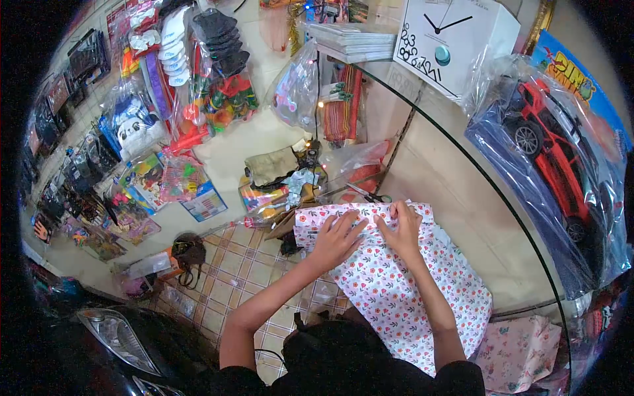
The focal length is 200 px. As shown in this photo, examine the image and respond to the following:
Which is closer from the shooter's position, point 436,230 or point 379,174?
point 436,230

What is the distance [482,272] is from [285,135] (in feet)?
3.817

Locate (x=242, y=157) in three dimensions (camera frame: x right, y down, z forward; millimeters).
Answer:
(-1007, -446, 2152)

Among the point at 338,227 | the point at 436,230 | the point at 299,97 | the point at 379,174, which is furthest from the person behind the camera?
the point at 379,174

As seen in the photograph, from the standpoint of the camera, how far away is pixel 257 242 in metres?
1.456

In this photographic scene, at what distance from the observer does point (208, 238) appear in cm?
137.9

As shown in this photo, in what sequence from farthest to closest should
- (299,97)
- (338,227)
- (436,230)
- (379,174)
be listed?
(379,174) > (299,97) > (436,230) > (338,227)

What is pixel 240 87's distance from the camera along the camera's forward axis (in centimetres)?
60.1

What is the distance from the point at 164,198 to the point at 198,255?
0.673 meters

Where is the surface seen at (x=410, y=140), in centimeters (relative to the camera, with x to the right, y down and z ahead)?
(21.8, -15.2, 50.7)

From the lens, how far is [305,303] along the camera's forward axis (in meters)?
1.269

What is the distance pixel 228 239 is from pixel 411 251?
1.518 metres

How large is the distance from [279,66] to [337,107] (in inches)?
16.50

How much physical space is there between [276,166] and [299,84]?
58.9cm

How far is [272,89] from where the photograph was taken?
681 millimetres

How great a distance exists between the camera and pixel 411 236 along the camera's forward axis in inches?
14.99

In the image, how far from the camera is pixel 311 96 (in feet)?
1.974

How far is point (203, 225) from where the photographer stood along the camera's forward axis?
1331mm

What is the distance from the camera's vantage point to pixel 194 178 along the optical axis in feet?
2.861

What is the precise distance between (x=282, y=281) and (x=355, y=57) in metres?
0.431

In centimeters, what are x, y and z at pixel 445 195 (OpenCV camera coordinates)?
(32.0, -0.1, 50.1)

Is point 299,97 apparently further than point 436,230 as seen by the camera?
Yes

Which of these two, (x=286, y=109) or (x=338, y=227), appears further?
(x=286, y=109)
